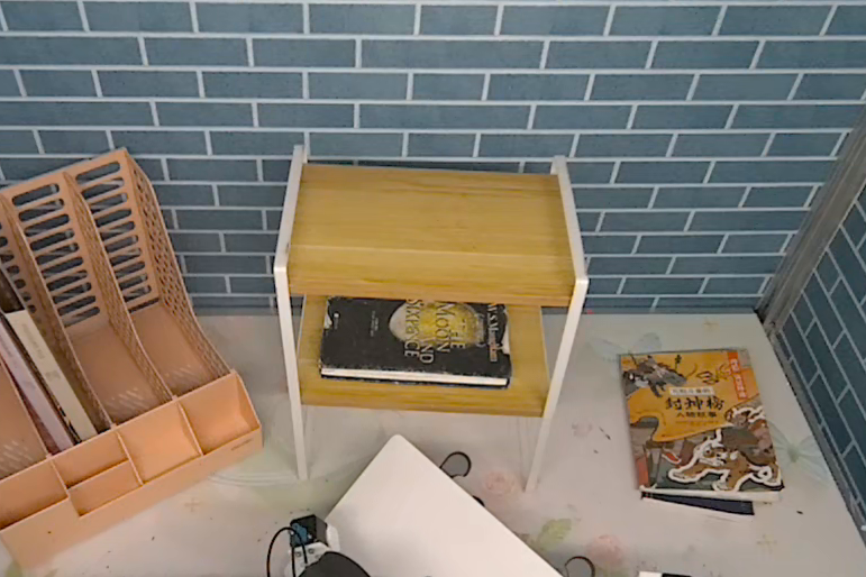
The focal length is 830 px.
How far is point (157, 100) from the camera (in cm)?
100.3
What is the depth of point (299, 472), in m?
1.034
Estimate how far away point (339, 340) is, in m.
0.963
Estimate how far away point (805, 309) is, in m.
1.204
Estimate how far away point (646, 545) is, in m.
0.997
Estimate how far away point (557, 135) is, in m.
1.039
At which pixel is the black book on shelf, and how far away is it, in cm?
(363, 339), 96.1 cm
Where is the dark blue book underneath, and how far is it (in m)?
(705, 502), 1.014 m
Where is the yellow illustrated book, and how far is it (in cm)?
(698, 421), 108.5 cm
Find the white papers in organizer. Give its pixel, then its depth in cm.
(58, 413), 92.9 cm
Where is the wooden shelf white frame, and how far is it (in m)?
(509, 237), 0.842 m
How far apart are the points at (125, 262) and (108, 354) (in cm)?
13.6
